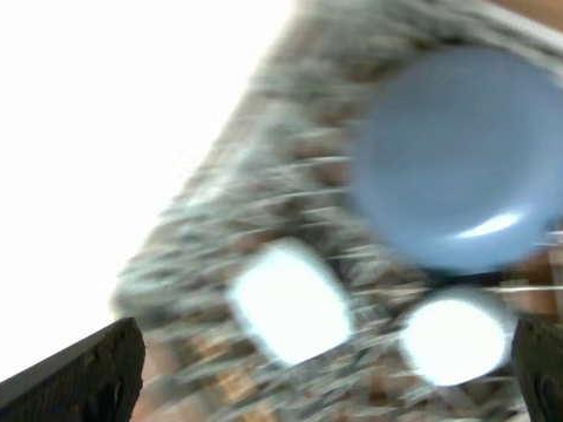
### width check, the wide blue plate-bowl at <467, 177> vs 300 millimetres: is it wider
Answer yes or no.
no

